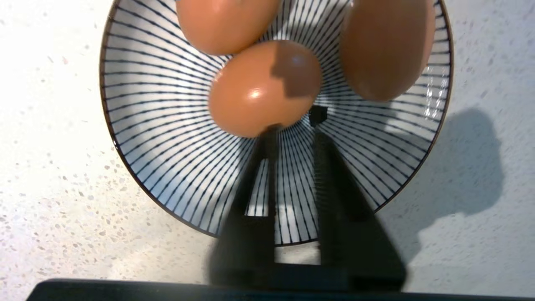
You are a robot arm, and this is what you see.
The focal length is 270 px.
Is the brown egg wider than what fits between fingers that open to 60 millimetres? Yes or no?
no

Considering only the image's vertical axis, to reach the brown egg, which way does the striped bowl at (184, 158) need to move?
up

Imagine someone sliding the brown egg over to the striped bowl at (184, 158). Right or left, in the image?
left

